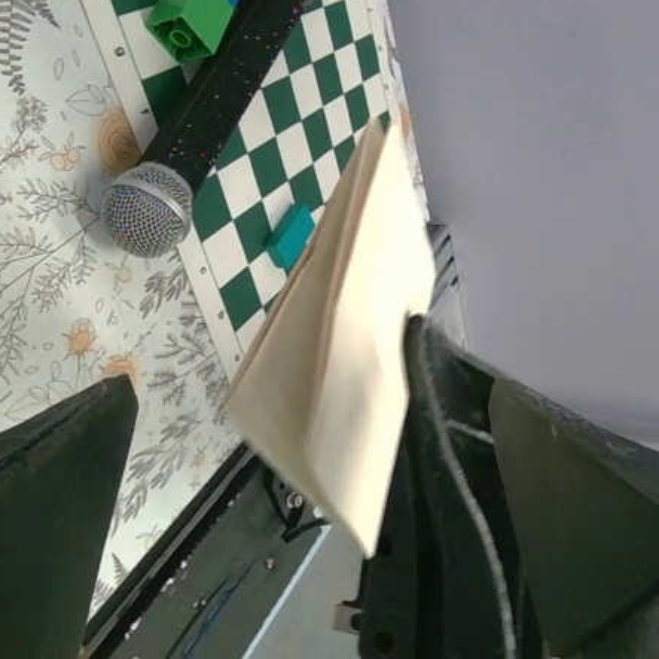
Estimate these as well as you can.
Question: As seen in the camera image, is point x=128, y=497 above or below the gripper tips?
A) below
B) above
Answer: A)

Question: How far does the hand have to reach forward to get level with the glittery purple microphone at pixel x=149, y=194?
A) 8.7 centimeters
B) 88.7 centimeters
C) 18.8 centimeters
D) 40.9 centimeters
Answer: C)

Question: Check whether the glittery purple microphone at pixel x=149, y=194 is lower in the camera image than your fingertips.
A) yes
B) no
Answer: B)

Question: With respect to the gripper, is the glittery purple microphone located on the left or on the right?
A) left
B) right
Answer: A)

